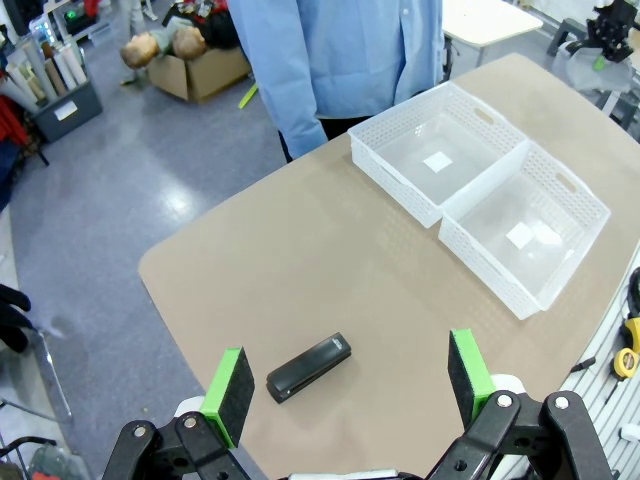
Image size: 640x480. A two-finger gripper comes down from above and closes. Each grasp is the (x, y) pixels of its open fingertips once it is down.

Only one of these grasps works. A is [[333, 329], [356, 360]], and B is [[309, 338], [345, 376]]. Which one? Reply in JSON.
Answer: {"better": "B", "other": "off_balance"}

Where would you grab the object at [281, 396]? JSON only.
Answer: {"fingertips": [[290, 347], [323, 392]]}

